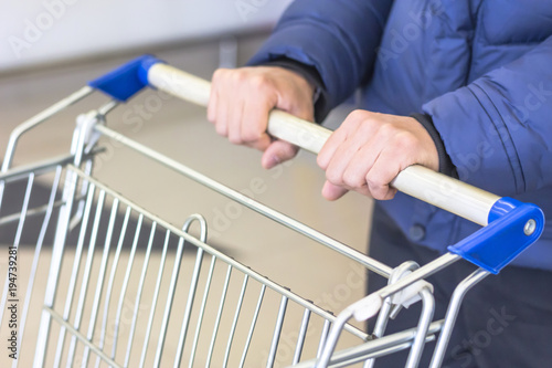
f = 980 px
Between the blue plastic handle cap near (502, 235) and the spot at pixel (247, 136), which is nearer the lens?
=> The blue plastic handle cap near (502, 235).
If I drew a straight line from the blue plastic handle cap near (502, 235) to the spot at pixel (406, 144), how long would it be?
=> Roughly 0.6 feet.
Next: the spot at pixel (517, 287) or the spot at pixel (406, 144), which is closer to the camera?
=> The spot at pixel (406, 144).
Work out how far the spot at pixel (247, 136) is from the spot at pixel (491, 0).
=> Roughly 1.2 feet.
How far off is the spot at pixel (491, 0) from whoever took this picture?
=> Roughly 4.1 feet.
